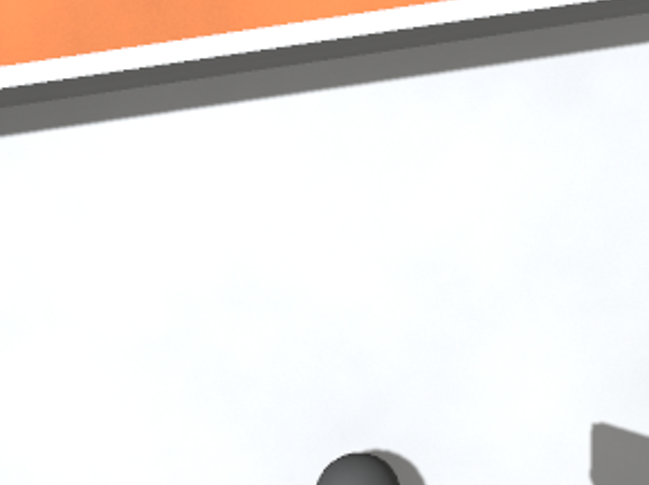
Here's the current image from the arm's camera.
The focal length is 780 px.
- What's the depth to the tray located at x=412, y=302? (in mm) Use a full sentence.
- Measured from the camera, the tray located at x=412, y=302 is 233 mm away.
- Estimate, in the real 3D scene, the distance from the surface at x=591, y=241 to the tray located at x=412, y=302. (in mm) Use a full sentence.
- The actual distance between the surface at x=591, y=241 and the tray located at x=412, y=302 is close to 56 mm.
- how far between the surface at x=643, y=113 and the surface at x=555, y=315
(in mm) Use a full sentence.
- The surface at x=643, y=113 and the surface at x=555, y=315 sit about 64 mm from each other.
- Give me the range from the camera to the surface at x=555, y=315. (in mm) Use a full sentence.
- The surface at x=555, y=315 has a depth from the camera of 225 mm.
- the depth at the surface at x=641, y=270? (in mm) Use a full sentence.
- From the look of it, the surface at x=641, y=270 is 219 mm from the camera.
